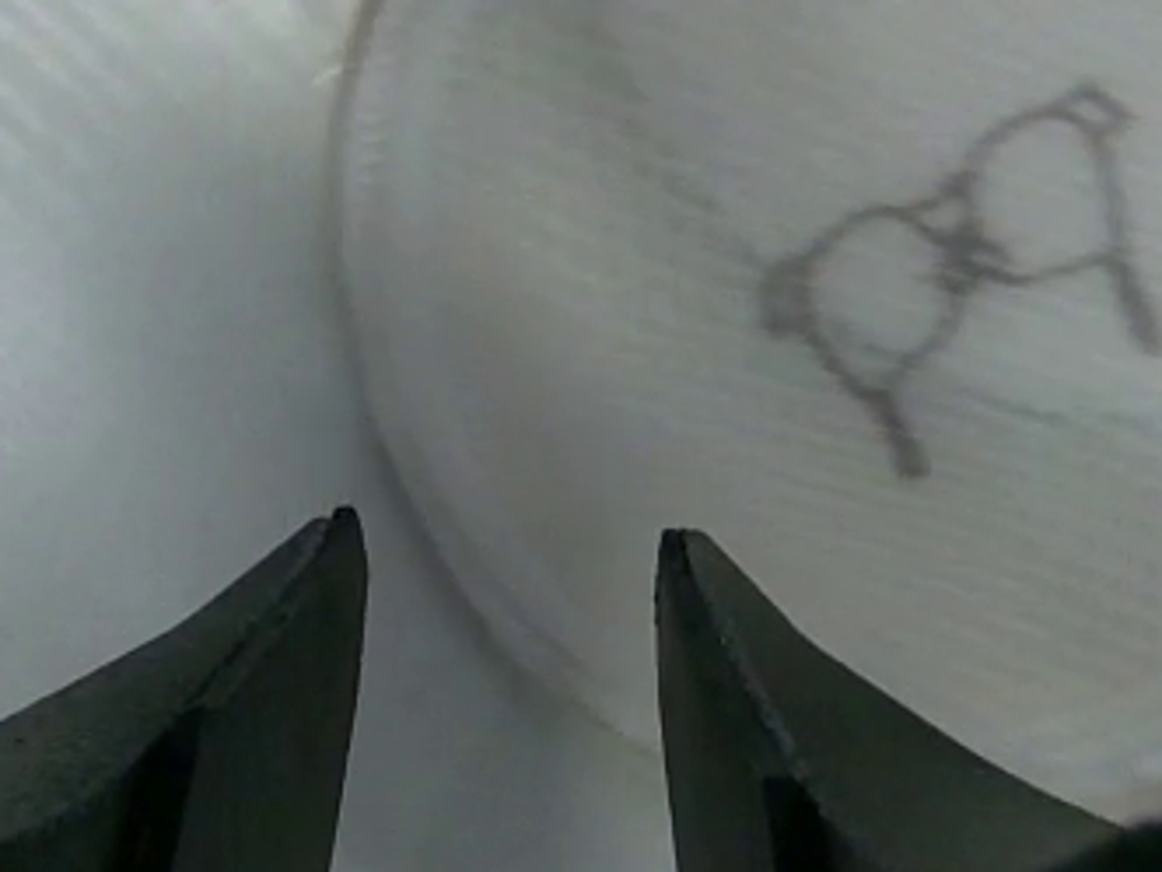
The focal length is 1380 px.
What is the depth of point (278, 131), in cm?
17.4
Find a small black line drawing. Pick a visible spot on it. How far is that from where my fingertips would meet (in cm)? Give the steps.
Where the fingertips would meet: at (507, 553), depth ≈ 14.9 cm
Small black line drawing: at (943, 225), depth ≈ 18.2 cm
Forward = object depth - fingertip depth = 18.2 - 14.9 = 3.3 cm
Right of the fingertips ≈ 5.7 cm
Down from the fingertips ≈ -4.0 cm
Distance = √(forward² + right² + down²) = √(3.3² + 5.7² + (-4.0)²) = 7.7 cm
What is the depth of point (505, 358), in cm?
18.7
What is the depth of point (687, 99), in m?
0.172
